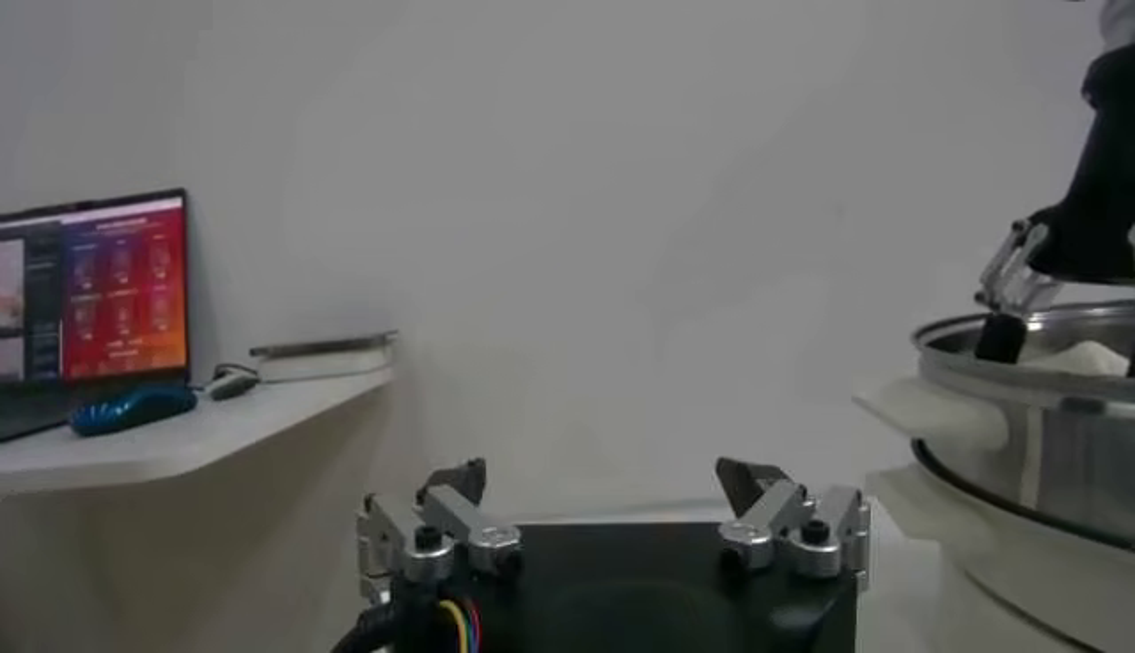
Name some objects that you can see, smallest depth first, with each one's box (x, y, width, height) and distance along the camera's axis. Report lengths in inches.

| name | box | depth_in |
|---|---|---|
| white food item | [1020, 341, 110, 35] | 14.0 |
| blue computer mouse | [69, 385, 128, 52] | 18.8 |
| book | [255, 348, 135, 35] | 25.4 |
| laptop | [0, 190, 190, 252] | 27.8 |

